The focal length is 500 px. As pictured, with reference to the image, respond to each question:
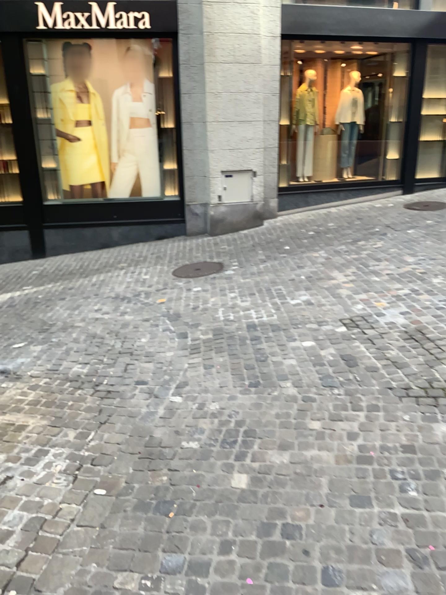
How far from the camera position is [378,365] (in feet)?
11.5

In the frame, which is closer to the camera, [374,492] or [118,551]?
[118,551]

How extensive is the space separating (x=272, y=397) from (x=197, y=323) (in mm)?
1688

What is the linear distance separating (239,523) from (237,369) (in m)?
1.63

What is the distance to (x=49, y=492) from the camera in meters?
2.40

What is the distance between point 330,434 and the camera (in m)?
2.73

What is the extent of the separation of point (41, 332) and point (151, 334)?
3.52 feet

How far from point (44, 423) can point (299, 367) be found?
5.77 ft

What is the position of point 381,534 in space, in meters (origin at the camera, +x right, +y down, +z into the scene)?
(0.64, 0.97, 1.99)

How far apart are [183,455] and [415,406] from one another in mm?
1383

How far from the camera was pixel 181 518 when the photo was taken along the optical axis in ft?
7.19

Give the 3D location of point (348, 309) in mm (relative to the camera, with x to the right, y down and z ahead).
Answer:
(1166, 167, 4598)

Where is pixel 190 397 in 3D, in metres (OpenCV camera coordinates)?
(-0.21, 0.71, 3.34)

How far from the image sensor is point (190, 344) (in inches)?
169

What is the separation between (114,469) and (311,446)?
40.9 inches

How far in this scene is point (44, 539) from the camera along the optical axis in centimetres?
211

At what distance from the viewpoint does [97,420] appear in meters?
3.06

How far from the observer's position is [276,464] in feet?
8.24

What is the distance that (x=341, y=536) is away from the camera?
78.7 inches
